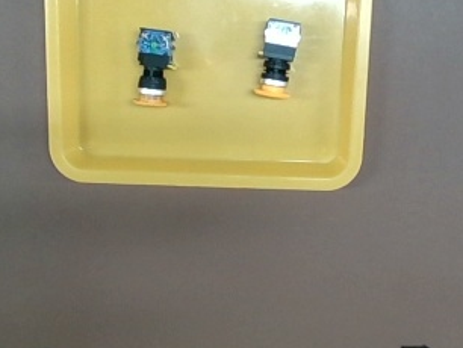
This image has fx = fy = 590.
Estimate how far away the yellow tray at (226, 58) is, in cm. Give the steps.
Actual size ≈ 33.1 cm
Endpoints: (47, 52), (366, 63)
Size in the image = √((366 - 47)² + (63 - 52)²) = 319 px
Distance = focal length × actual size / size in the image = 590 × 33.1 / 319 = 61.2 cm
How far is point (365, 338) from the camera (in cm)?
68.3
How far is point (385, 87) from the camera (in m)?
0.633
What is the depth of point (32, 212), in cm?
66.1
